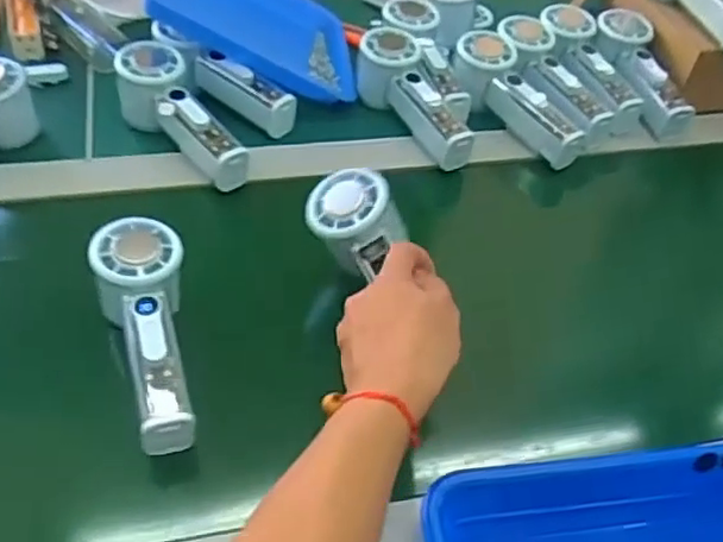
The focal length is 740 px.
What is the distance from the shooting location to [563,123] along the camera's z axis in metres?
0.65

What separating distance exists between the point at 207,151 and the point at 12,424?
2.763 feet

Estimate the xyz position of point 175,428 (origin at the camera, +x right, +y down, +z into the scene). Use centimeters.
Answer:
(-10.9, 9.3, 43.2)

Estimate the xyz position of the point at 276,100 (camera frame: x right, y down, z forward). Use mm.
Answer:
(-73, -147, 633)

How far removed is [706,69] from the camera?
68.0 centimetres

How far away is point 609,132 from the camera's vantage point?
0.67 meters

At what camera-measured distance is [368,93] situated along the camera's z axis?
2.279ft

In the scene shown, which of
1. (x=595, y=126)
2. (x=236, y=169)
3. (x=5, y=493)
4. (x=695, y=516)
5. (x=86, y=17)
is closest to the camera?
(x=695, y=516)

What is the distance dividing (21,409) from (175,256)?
2.906 feet

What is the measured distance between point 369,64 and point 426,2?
109 mm

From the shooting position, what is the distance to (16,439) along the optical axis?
3.990ft

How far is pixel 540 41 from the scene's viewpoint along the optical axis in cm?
69.8

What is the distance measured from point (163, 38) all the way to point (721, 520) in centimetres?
56.7

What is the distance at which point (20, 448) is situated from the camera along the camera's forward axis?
1219 mm

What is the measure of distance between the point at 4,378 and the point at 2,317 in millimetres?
103

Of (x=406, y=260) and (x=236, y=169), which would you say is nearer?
(x=406, y=260)

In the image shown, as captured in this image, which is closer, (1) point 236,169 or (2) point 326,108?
(1) point 236,169

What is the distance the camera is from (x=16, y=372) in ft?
3.98

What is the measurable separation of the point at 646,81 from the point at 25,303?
3.252 feet

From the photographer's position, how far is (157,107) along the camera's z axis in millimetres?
607

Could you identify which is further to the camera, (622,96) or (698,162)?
(698,162)

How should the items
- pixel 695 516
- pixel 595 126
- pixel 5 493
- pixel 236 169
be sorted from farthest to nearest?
1. pixel 5 493
2. pixel 595 126
3. pixel 236 169
4. pixel 695 516

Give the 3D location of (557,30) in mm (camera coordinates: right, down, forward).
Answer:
(191, -235, 717)
